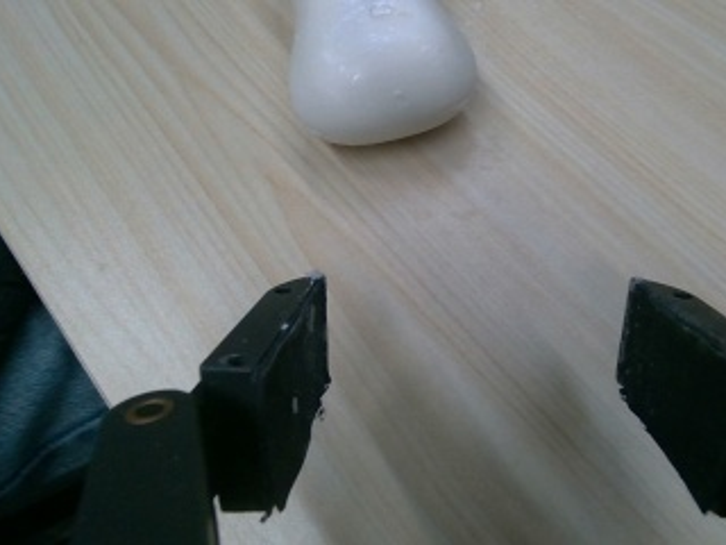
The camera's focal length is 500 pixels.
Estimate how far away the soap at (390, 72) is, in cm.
13.6
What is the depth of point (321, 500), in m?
0.118
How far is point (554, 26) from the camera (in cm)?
16.7
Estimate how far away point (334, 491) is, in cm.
11.8
